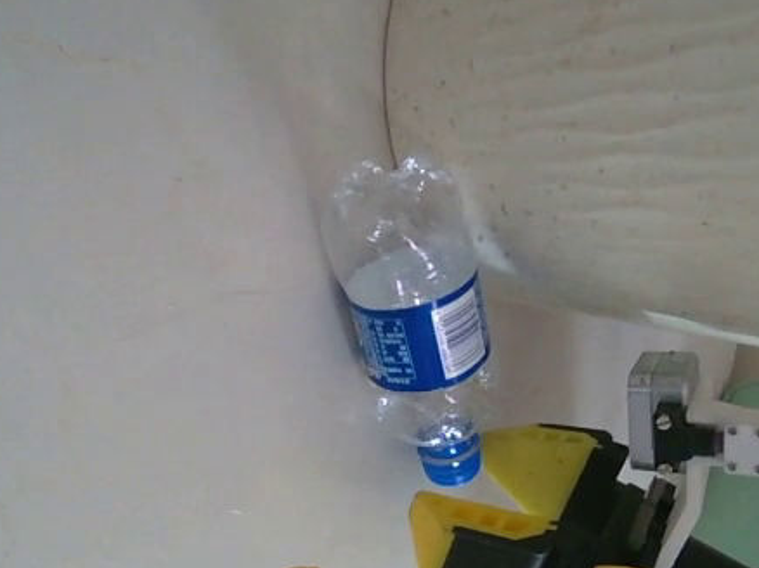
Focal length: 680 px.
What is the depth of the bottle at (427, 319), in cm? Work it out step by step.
Physical size ~ 5.4 cm
Edges: (357, 339), (483, 304)
Size in pixels = sqrt((483 - 357)**2 + (339 - 304)**2) = 131 px
Distance from the camera = focal length * physical size / size in pixels = 680 * 5.4 / 131 = 28.0 cm
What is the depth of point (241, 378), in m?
0.27
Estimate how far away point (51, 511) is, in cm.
21.8
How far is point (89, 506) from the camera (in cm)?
22.7
